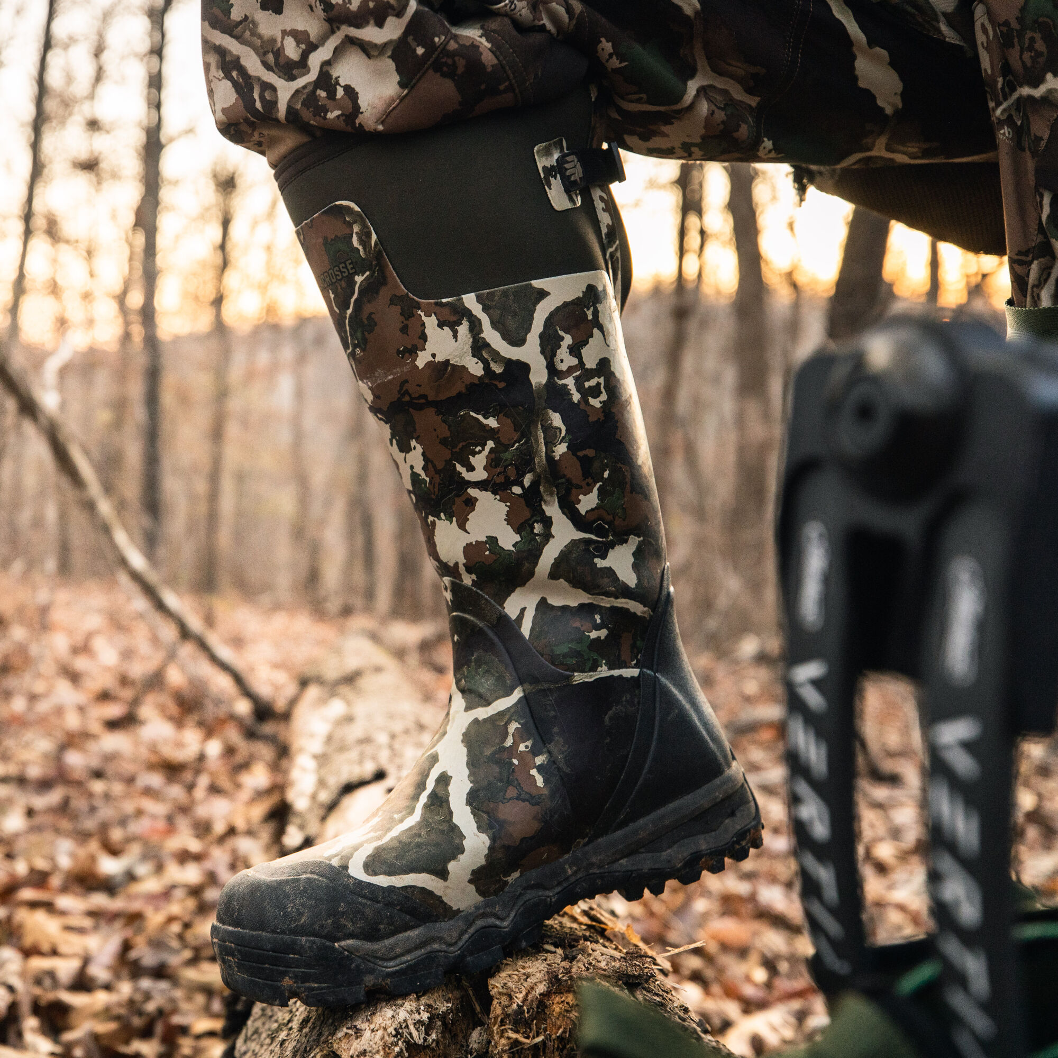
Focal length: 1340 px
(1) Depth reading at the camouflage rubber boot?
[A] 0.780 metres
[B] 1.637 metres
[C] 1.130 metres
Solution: A
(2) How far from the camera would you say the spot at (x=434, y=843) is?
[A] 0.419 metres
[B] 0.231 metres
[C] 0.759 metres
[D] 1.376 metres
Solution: C
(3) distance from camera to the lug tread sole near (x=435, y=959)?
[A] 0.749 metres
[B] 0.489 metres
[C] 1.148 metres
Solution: A
